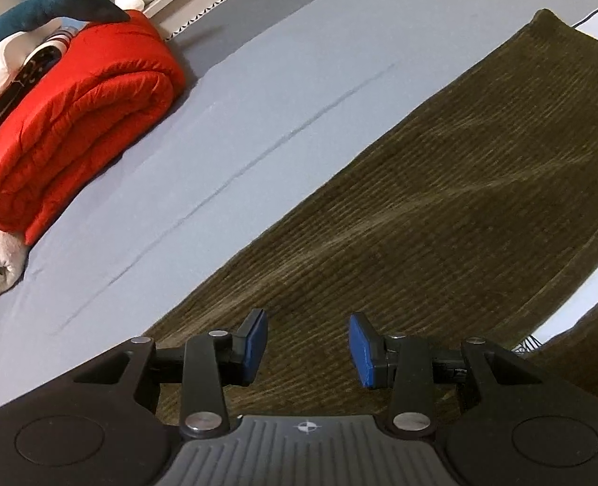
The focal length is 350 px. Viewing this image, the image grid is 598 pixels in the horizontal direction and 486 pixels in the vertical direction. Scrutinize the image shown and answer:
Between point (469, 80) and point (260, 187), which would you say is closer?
point (469, 80)

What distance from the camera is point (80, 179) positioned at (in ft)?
2.220

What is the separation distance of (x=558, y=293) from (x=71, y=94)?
0.759m

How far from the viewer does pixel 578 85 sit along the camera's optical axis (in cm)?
24.4

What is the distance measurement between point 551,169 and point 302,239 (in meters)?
0.230

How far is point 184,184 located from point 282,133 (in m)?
0.163

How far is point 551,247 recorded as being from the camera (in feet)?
0.686

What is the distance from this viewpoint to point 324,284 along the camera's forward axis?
28.4 cm

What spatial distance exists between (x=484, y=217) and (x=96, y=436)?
0.883 feet

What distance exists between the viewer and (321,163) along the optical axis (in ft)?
1.210

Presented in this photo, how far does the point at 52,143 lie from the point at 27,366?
449mm

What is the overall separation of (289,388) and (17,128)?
720 millimetres

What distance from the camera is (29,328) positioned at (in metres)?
0.567

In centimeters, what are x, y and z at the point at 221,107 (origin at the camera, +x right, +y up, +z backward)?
(-12.9, 22.3, -54.5)

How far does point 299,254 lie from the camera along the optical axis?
1.058 ft

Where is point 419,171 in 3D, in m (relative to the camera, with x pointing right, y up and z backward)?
(0.109, 0.065, -0.301)

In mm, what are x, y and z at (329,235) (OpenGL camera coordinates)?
(27, 7, -317)

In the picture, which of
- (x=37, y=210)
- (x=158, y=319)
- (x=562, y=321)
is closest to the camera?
(x=562, y=321)

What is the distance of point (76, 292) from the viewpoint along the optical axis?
1.684 ft

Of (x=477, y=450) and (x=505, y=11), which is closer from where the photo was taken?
(x=477, y=450)

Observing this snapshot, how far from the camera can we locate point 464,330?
0.717ft

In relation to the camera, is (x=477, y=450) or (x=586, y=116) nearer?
(x=477, y=450)

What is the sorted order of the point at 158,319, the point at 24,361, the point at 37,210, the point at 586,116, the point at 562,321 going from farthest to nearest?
the point at 37,210 > the point at 24,361 > the point at 158,319 > the point at 586,116 > the point at 562,321
